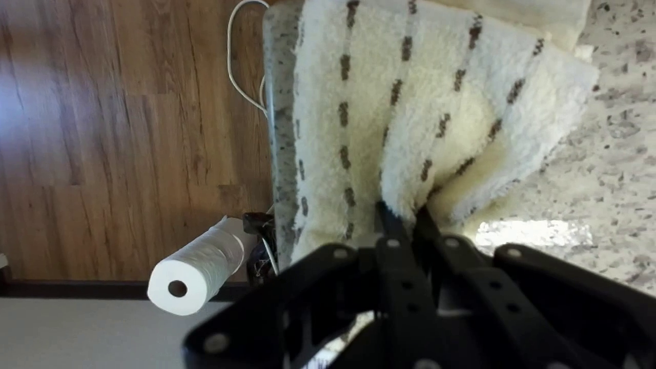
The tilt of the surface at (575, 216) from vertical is 90 deg.
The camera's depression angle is 76 deg.
